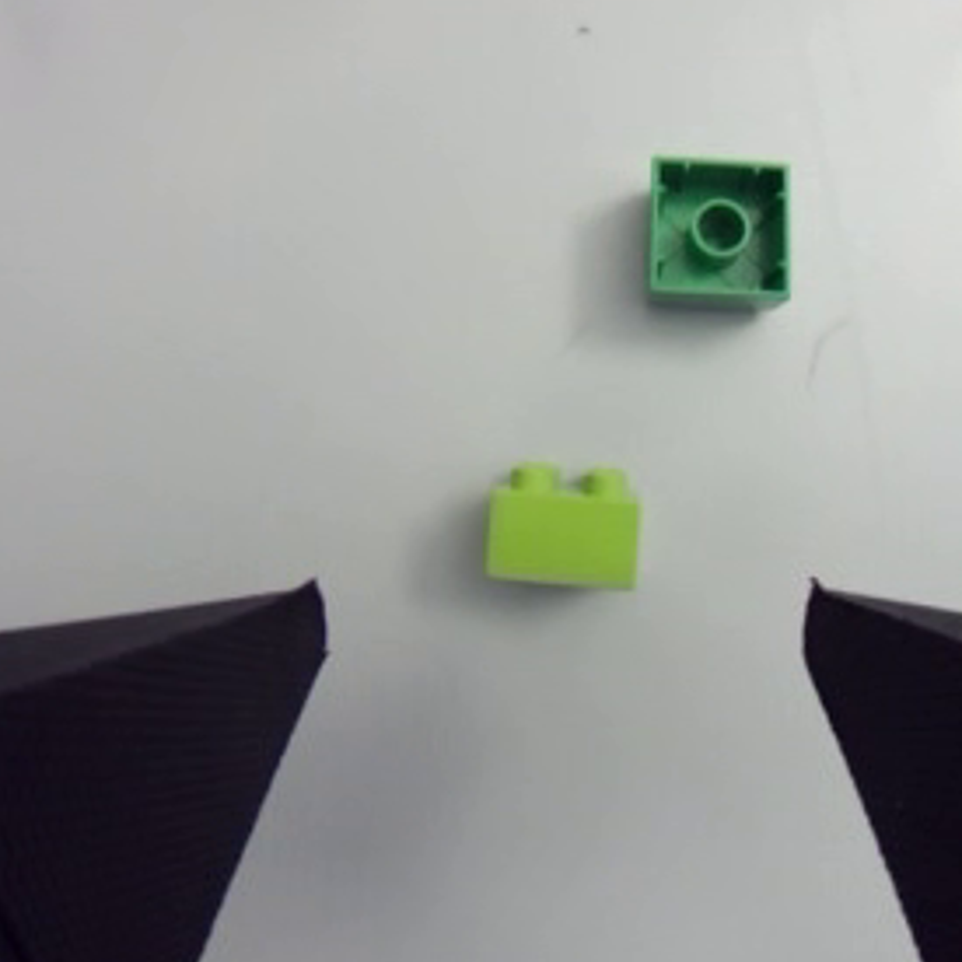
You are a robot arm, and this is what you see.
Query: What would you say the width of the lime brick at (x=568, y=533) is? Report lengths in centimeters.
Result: 2.1 cm or so.
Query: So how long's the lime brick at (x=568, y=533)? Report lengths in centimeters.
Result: 3.1 cm end to end.
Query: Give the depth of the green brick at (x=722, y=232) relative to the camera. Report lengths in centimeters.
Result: Maybe 18.1 cm.
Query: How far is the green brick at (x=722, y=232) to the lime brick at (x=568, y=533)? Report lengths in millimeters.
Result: ~78 mm
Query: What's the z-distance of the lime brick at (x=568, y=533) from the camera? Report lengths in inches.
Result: 6.4 in, roughly.
